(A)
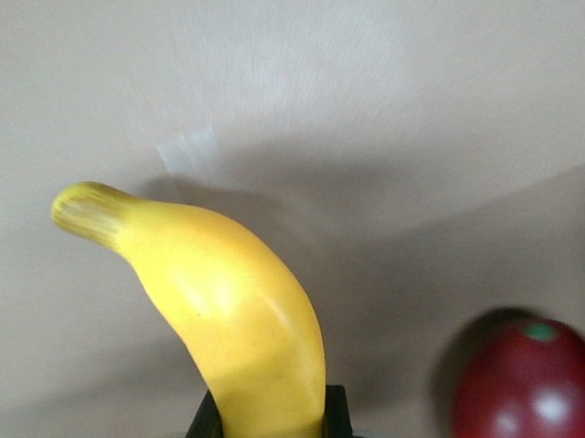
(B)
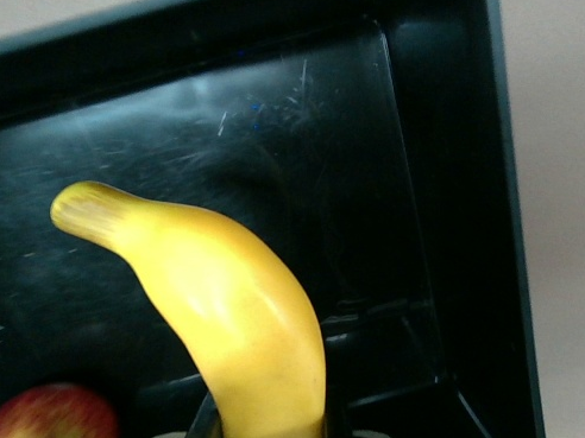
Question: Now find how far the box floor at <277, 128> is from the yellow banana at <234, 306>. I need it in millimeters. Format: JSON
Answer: {"answer_mm": 130}

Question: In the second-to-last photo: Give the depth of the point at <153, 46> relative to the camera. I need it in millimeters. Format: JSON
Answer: {"answer_mm": 178}

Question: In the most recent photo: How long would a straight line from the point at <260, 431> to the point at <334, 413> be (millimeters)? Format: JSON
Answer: {"answer_mm": 23}

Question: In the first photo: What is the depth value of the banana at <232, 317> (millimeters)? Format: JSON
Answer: {"answer_mm": 127}

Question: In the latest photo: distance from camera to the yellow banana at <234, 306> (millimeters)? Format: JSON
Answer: {"answer_mm": 128}

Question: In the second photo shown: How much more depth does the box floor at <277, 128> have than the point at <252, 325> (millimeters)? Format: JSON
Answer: {"answer_mm": 110}

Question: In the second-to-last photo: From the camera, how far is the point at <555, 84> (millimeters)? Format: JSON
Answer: {"answer_mm": 181}

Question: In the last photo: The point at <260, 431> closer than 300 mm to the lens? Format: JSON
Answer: {"answer": true}

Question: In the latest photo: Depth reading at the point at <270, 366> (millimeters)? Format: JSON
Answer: {"answer_mm": 127}

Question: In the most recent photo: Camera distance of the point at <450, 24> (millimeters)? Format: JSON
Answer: {"answer_mm": 159}

